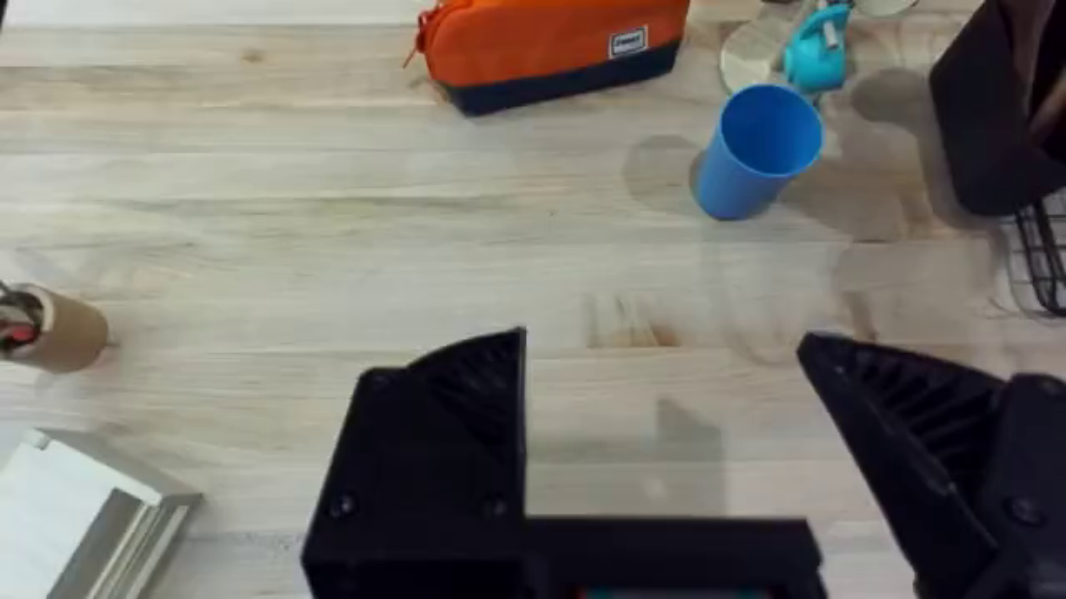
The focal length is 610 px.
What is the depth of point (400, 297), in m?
0.512
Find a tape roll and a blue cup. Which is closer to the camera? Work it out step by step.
Tape roll: pixel (49, 330), depth ≈ 45.6 cm
Blue cup: pixel (758, 150), depth ≈ 50.3 cm
Compare the depths: 45.6 < 50.3
Answer: tape roll
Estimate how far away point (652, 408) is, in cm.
48.6
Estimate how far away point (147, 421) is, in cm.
48.5
